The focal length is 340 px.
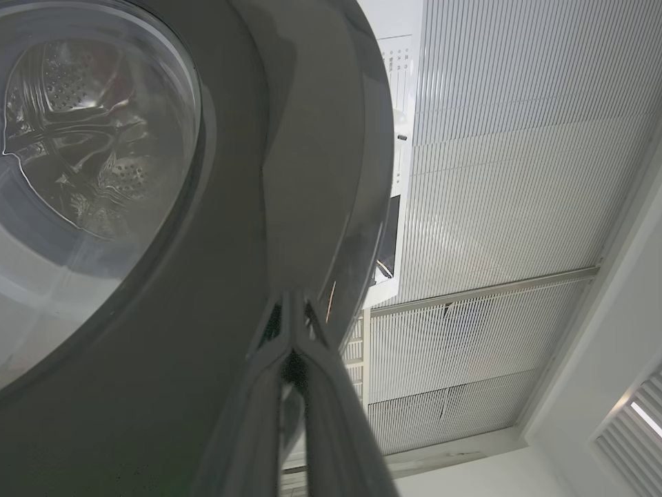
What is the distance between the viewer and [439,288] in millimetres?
1724

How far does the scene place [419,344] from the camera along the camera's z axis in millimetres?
1991

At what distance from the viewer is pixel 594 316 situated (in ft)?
6.383

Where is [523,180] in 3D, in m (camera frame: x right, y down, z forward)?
(0.791, -0.282, 1.468)

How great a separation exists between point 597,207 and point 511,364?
1.119 meters

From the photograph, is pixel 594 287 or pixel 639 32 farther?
pixel 594 287

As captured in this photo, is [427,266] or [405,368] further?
[405,368]

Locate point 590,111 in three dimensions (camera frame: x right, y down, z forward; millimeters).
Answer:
(997, -528, 1359)

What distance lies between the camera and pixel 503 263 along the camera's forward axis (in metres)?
1.717

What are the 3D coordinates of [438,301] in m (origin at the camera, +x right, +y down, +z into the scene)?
(0.551, 0.277, 1.812)

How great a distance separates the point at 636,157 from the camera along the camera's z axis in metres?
1.529

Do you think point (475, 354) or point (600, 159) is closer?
point (600, 159)

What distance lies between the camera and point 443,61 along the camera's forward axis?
3.709ft

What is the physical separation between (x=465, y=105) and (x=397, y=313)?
103.0 cm

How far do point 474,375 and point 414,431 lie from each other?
0.638m

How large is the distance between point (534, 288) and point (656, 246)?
524 mm

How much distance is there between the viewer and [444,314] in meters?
1.892

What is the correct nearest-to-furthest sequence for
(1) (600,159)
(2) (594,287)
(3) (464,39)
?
(3) (464,39) → (1) (600,159) → (2) (594,287)

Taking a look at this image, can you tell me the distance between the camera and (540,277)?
1.832m

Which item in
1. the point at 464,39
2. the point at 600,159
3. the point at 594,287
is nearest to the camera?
the point at 464,39

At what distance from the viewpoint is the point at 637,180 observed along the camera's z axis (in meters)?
1.599

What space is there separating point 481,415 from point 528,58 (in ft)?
7.678

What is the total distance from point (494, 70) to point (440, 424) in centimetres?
230.9
